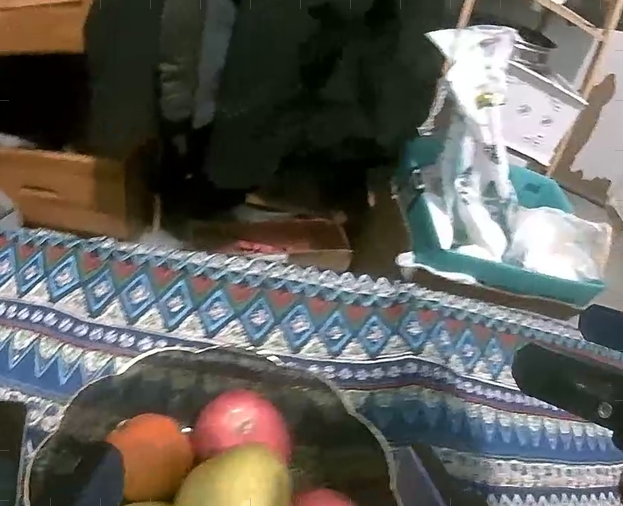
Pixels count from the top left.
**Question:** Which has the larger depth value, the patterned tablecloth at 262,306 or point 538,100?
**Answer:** That's point 538,100.

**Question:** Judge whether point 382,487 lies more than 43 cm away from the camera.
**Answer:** No.

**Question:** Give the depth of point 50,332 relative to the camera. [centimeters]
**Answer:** I'd say 31.7 cm.

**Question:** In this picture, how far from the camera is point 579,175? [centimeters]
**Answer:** Somewhere near 170.3 cm.

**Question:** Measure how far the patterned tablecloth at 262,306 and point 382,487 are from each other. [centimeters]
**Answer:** Looks like 19.0 cm.

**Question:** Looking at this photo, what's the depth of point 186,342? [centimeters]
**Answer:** Somewhere near 35.1 cm.

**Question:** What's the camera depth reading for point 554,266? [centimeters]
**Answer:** I'd say 62.7 cm.

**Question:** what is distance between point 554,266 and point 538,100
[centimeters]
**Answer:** Around 31.9 cm.

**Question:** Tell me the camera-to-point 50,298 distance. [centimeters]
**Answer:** Roughly 33.1 cm from the viewpoint.

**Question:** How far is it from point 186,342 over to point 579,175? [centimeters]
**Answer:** It comes to 194.3 cm.

